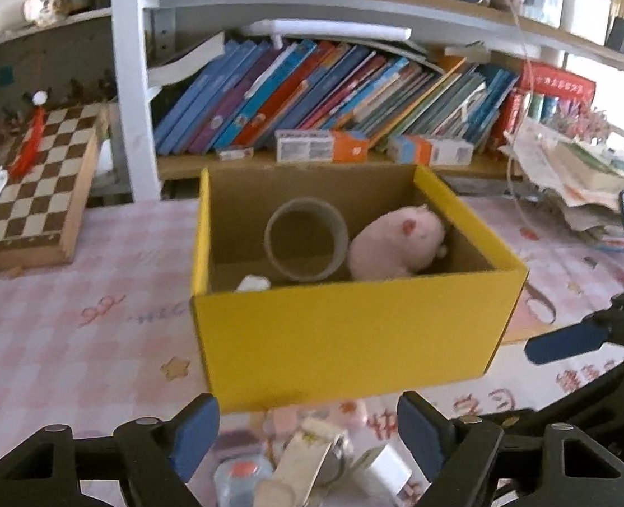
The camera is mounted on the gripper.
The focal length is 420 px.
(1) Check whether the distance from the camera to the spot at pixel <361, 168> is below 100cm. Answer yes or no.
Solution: Yes
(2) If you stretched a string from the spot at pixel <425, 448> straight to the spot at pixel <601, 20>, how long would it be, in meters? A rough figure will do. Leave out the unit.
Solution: 0.81
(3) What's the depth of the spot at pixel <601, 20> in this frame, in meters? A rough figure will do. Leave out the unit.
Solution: 0.53
